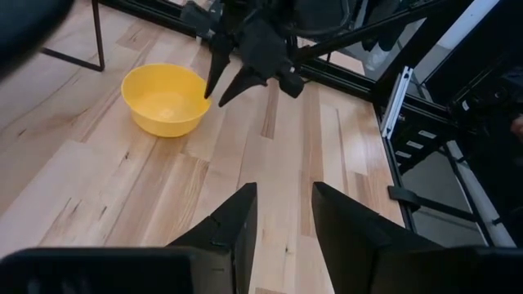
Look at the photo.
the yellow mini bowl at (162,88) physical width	113 mm
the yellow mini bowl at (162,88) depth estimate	400 mm
